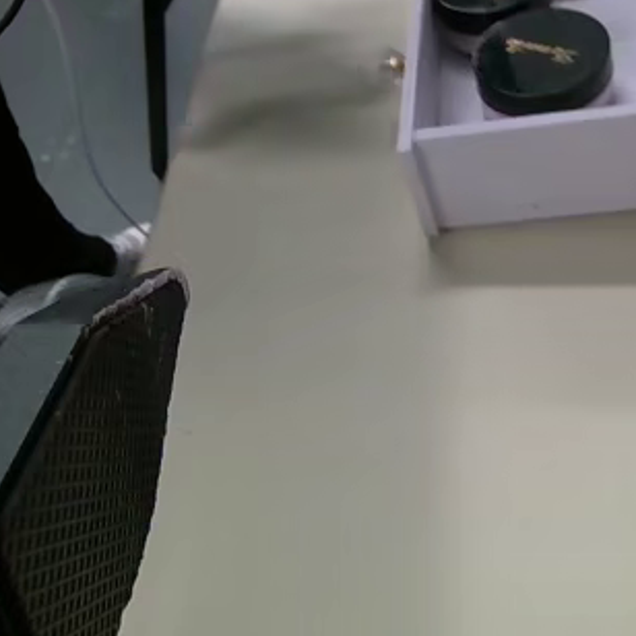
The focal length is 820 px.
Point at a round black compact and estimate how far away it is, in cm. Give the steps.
Location: (544, 60)
Endpoints: (475, 68), (610, 53)
Size in pixels = √((610 - 475)² + (68 - 53)²) = 136 px
Physical size ≈ 5.2 cm
Depth = focal length · physical size / size in pixels = 820 · 5.2 / 136 = 31.4 cm
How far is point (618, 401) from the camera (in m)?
0.256
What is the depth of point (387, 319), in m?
0.294
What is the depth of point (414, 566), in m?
0.234
